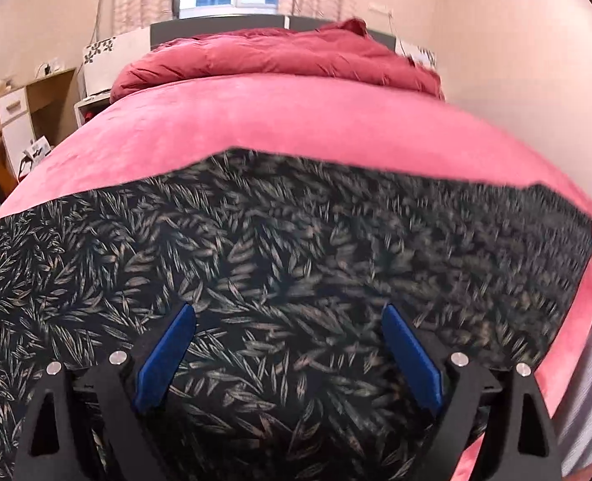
[request] How far is the spot at pixel [450, 91] away from the red duvet at [279, 54]? Tell me briefly.
[reply] Roughly 1.84 meters.
[request] What's the camera depth reading for the spot at pixel [242, 280]? Tell me briefly.
[reply] Estimated at 0.15 meters.
[request] dist the spot at pixel [365, 95] to the spot at pixel [242, 280]? Tell me briefly.
[reply] It's about 0.76 meters.
[request] Work out how far the red duvet at [279, 54] is from the camera's viewpoint. Tell me briefly.
[reply] Maybe 0.90 meters.
[request] What distance is the spot at pixel [450, 91] from the camera at? Tell me briefly.
[reply] Close to 1.77 meters.
